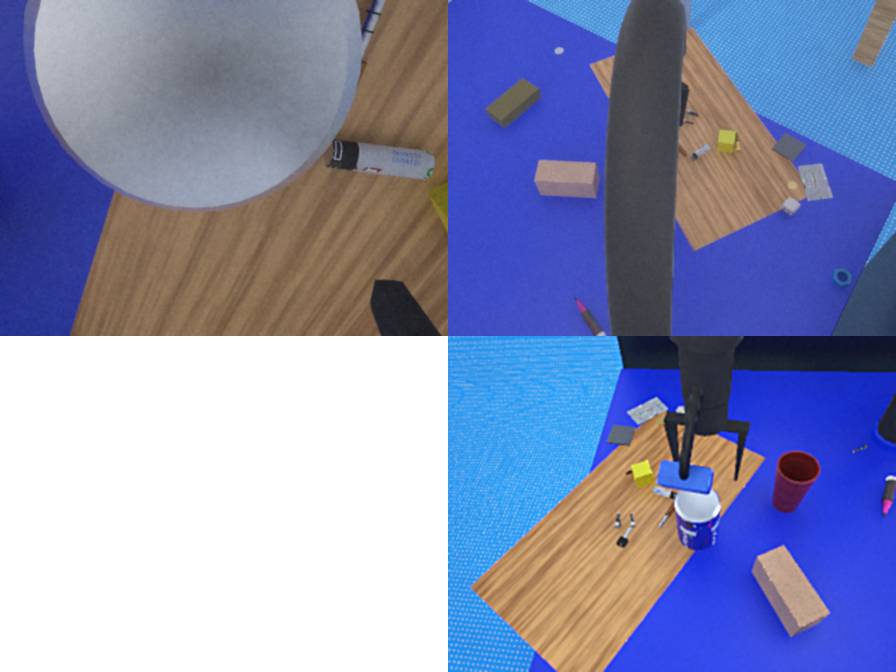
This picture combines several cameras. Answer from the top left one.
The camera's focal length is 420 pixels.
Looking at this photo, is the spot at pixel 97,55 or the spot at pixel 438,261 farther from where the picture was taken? spot at pixel 438,261
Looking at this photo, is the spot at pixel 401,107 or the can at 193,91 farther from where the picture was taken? spot at pixel 401,107
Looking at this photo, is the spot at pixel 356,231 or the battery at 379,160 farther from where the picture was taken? spot at pixel 356,231
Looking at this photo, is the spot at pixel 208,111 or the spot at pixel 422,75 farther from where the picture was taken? spot at pixel 422,75
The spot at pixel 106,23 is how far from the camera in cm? 8.5
